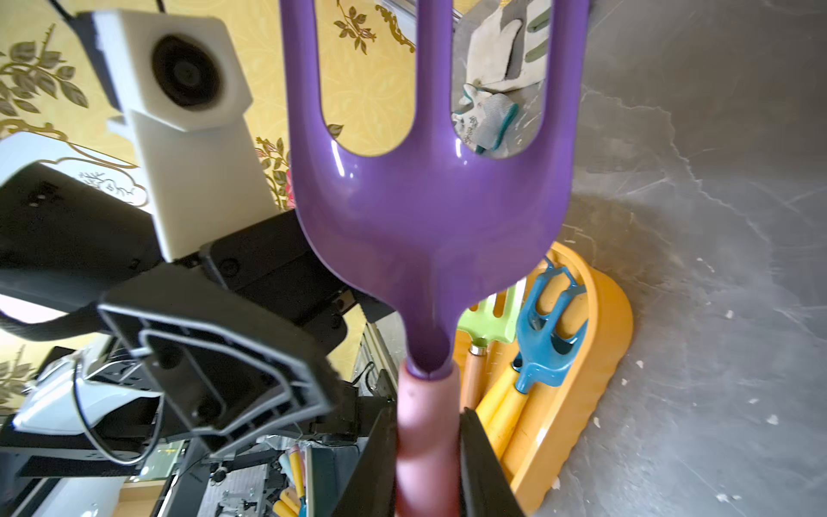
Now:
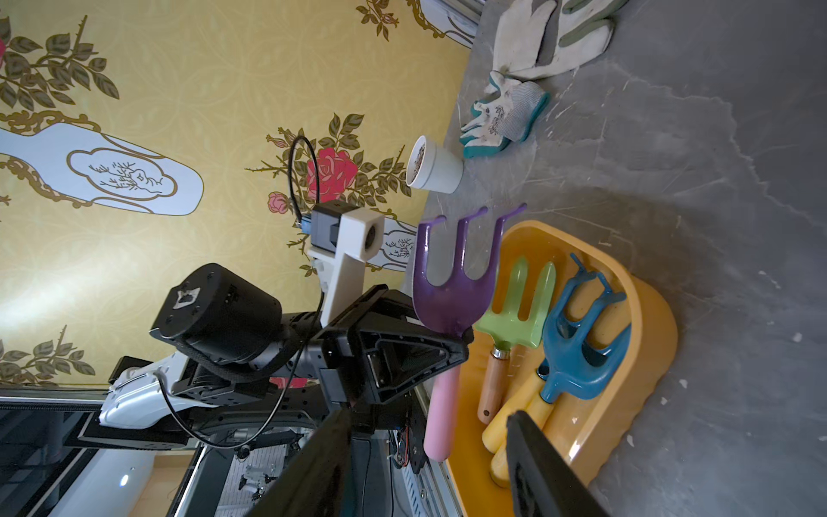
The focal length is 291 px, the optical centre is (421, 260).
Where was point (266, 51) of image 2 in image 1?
[244, 63]
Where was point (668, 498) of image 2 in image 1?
[630, 472]
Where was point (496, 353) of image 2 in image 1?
[474, 350]
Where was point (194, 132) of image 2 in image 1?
hidden
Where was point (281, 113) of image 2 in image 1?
[259, 123]
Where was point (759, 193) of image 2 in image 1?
[695, 189]
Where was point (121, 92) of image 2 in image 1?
[90, 101]
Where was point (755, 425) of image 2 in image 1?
[700, 396]
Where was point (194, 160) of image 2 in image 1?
hidden
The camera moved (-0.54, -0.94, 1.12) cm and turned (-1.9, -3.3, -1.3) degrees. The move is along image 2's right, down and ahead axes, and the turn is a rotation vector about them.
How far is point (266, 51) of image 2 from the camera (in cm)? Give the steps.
In image 1: (244, 63)
Lens distortion: small, but non-square pixels can throw off triangulation
Estimated depth ~ 56.5 cm
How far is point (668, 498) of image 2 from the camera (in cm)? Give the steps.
In image 1: (630, 472)
Lens distortion: small, but non-square pixels can throw off triangulation
Estimated depth ~ 19.0 cm
